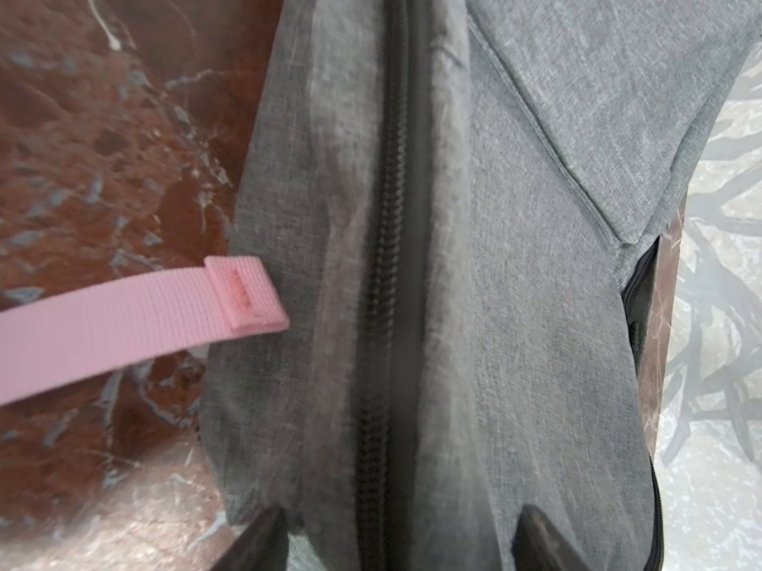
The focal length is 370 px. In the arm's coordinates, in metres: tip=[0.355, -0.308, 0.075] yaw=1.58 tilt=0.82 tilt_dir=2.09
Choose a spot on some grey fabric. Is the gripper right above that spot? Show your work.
Grey fabric: pixel (582, 81)
Where the gripper would land: (291, 446)
Error right in the picture ≈ 0.121 m
Error up in the picture ≈ 0.142 m
Picture right, in the arm's axes = (cos(yaw), sin(yaw)) = (cos(1.58), sin(1.58)) = (-0.009, 1.000)
Picture up, in the arm's axes = (-sin(yaw), cos(yaw)) = (-1.000, -0.009)
Move = error right × picture right + error up × picture up = 0.121 × (-0.009, 1.000) + 0.142 × (-1.000, -0.009) = (-0.143, 0.120) m
Target = tip + move = (0.355, -0.308) + (-0.143, 0.120) = (0.212, -0.188) m
Length of the move = √((-0.143)² + 0.120²) = 0.187 m
Lined up (within 0.02 m)? 0.187 ≥ 0.02, so no
